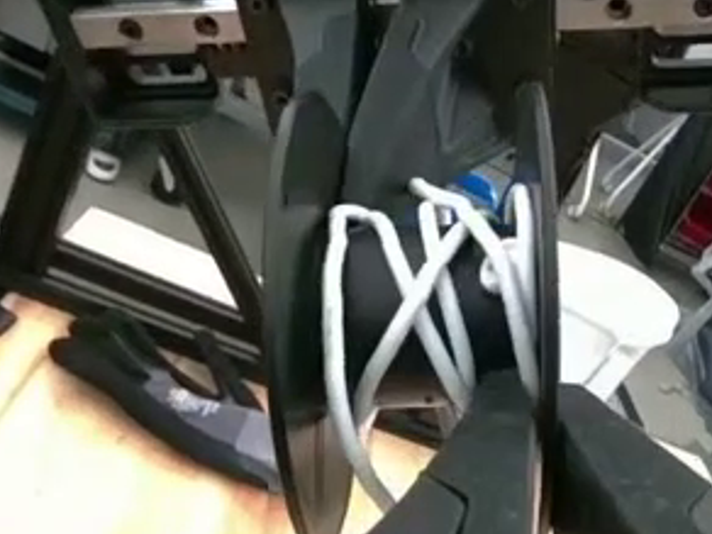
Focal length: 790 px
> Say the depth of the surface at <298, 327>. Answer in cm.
10.7
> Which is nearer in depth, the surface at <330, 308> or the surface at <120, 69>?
surface at <330, 308>
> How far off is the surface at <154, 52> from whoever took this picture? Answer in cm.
21.9
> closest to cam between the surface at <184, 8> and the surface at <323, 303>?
surface at <323, 303>
